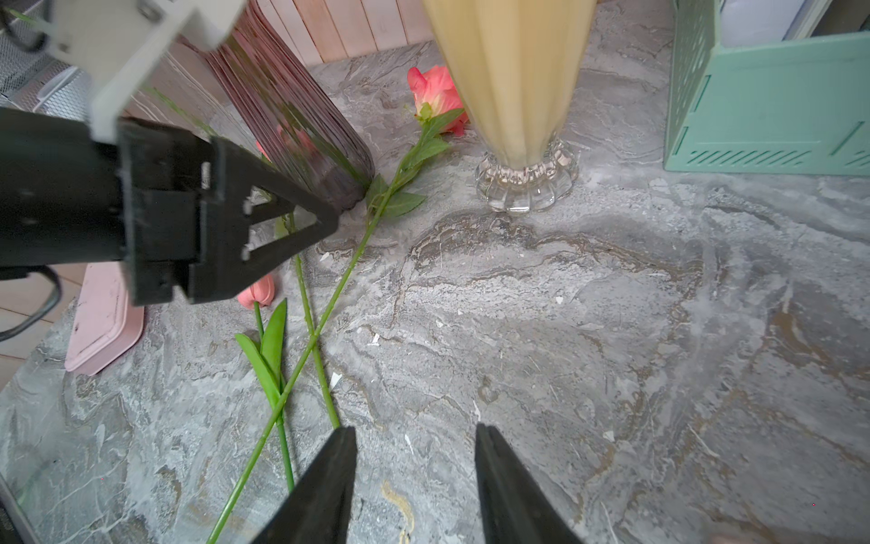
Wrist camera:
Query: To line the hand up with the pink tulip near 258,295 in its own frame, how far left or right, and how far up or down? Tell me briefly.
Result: Shift 6.7 in left and 3.2 in down.
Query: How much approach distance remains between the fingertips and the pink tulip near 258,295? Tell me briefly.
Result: Still 8.4 in.
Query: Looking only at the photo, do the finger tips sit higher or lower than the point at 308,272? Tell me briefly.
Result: In the photo, the finger tips appear lower than the point at 308,272.
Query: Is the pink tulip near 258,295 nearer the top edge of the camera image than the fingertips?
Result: Yes.
